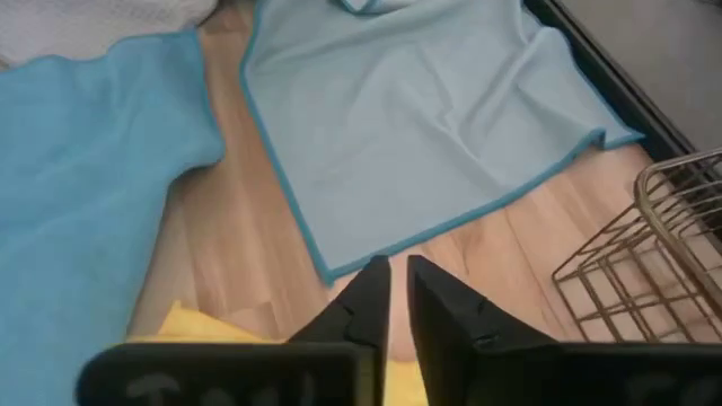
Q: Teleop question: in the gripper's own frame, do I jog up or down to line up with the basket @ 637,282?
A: Down.
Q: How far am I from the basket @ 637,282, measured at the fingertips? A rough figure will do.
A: 0.26 meters.
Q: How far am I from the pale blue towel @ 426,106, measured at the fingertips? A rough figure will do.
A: 0.25 meters.
